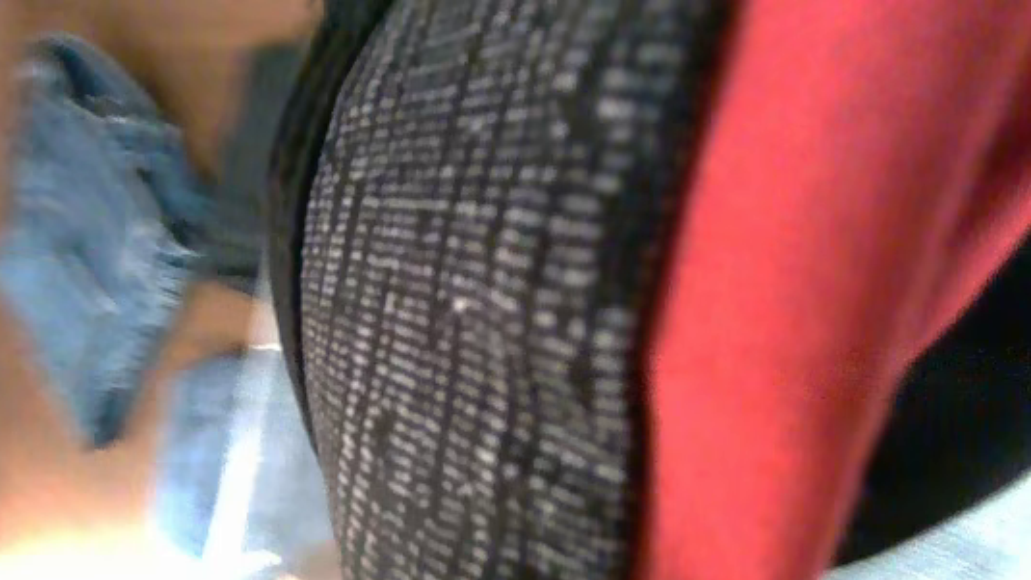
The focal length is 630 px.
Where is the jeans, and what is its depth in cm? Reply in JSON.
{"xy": [93, 259], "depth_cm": 53.4}
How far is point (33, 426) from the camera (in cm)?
68.4
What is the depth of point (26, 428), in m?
0.696
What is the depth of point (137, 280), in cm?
50.6
